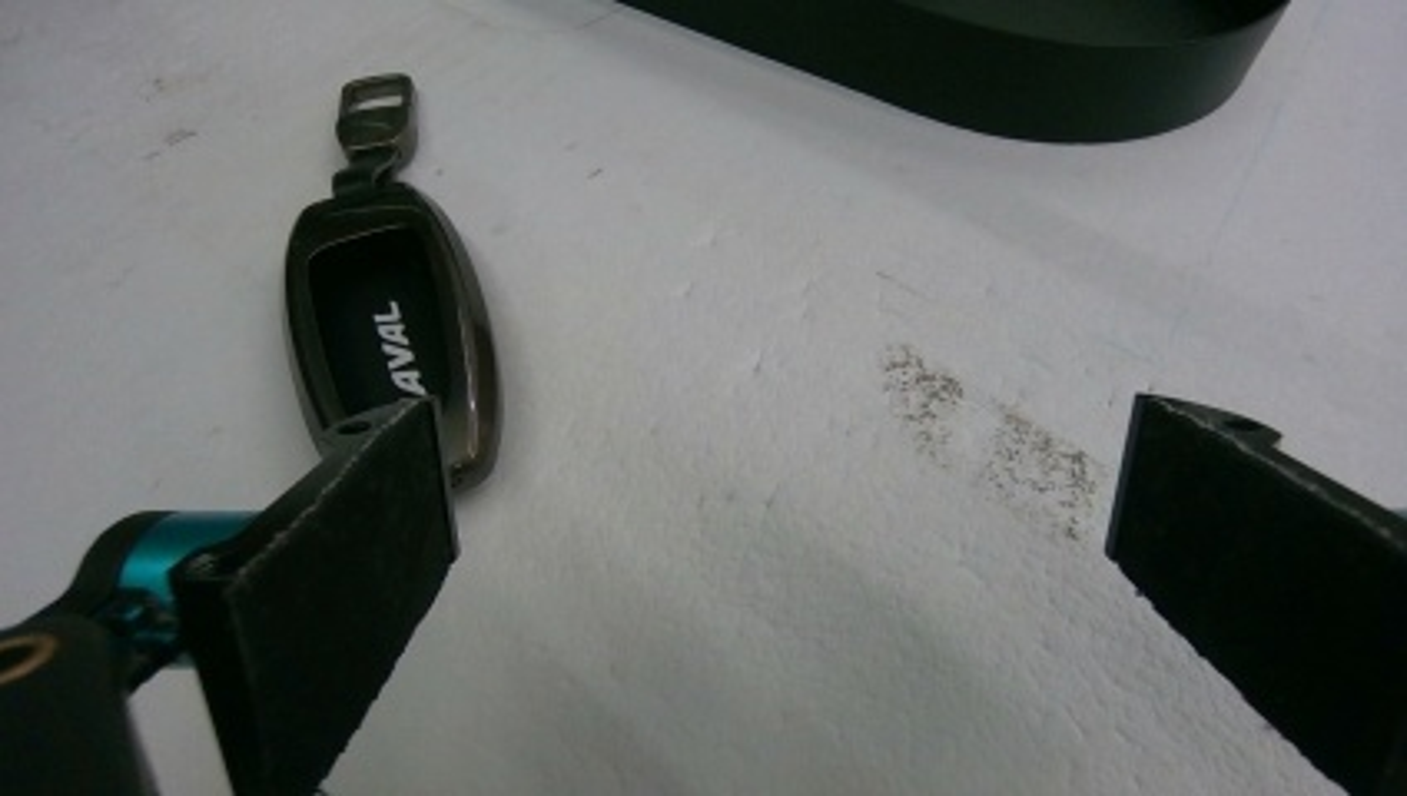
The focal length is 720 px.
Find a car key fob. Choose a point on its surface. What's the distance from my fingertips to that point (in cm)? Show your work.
Where the fingertips would meet: pixel (759, 439), depth: about 11.2 cm
Car key fob: pixel (389, 316), depth: about 16.0 cm
Ahead = object depth - fingertip depth = 16.0 - 11.2 = 4.8 cm
Right of the fingertips: about -7.8 cm
Down from the fingertips: about -2.4 cm
Distance = sqrt(ahead^2 + right^2 + down^2) = sqrt(4.8^2 + (-7.8)^2 + (-2.4)^2) = 9.5 cm
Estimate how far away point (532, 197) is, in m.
0.196
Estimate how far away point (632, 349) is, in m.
0.165
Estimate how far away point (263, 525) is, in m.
0.064
